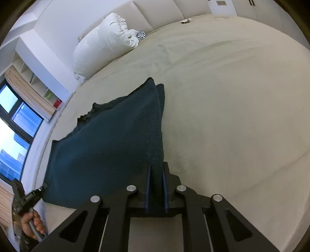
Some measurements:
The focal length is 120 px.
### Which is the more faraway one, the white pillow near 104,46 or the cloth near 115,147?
the white pillow

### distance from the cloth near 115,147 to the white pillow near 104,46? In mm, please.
1013mm

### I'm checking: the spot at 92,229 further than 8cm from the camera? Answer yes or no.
no

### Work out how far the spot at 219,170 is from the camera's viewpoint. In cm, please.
11.0cm

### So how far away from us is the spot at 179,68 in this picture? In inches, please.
11.0in

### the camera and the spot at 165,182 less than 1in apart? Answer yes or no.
no

